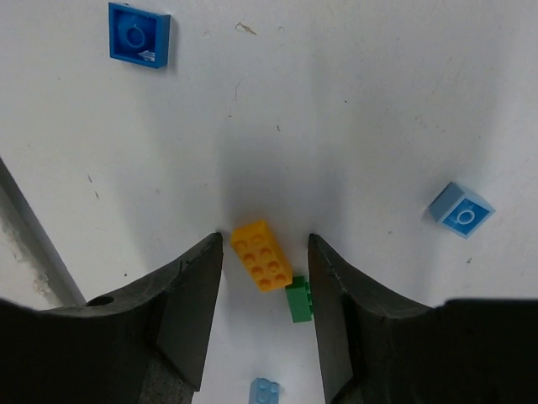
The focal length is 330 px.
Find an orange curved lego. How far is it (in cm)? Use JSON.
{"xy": [255, 244], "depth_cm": 14.0}
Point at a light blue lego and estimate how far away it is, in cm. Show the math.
Location: (460, 209)
Opposite edges: (440, 193), (478, 226)
Apparent size = √((478 − 440)² + (226 − 193)²) = 50 px
Physical size ≈ 1.9 cm
Distance = focal length × physical size / apparent size = 330 × 1.9 / 50 = 12.5 cm
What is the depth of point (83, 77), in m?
0.117
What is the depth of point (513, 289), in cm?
16.0
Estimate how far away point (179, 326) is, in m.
0.085
